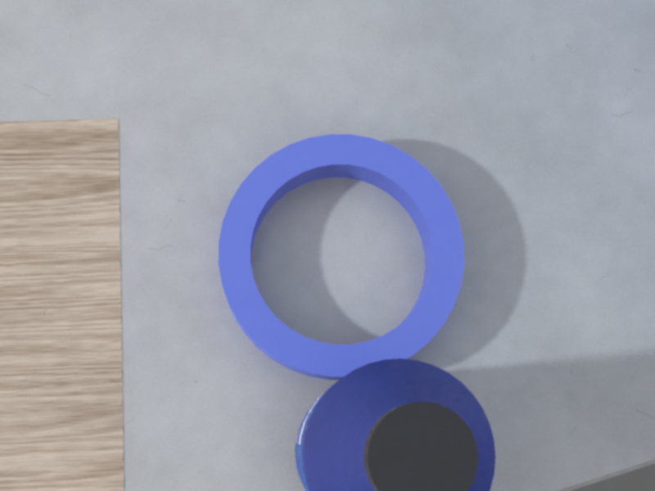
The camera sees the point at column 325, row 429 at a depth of 0.344m.
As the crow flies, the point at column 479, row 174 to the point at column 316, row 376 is 0.116m.
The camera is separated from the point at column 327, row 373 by 0.454m.
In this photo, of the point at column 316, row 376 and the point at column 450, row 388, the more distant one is the point at column 316, row 376.
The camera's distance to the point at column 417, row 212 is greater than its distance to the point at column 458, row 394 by 0.127m.
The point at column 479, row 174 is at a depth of 0.497m.
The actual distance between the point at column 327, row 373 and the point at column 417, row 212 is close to 0.079m.
